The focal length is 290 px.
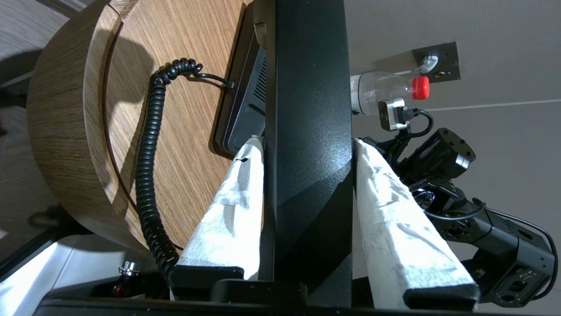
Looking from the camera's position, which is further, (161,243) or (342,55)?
(161,243)

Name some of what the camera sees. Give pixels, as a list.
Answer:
- handset (310, 131)

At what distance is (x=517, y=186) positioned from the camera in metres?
0.750

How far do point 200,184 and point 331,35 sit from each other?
28.1cm

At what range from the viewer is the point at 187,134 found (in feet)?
1.112

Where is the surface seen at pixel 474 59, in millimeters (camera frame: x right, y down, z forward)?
(508, -273, 763)

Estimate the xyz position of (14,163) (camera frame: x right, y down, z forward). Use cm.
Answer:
(-60.0, 0.4, 63.3)

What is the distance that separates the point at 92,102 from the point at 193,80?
11.4cm

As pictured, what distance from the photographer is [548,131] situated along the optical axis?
771 mm

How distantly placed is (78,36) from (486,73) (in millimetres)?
948

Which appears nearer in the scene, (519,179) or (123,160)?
(123,160)

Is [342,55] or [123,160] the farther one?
[123,160]

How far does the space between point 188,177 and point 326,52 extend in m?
0.270

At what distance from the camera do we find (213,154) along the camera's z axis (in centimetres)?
36.4

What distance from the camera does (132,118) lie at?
0.278 meters

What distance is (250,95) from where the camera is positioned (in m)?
0.352

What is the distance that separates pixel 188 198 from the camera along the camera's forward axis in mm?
343

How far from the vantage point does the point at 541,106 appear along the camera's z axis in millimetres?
805
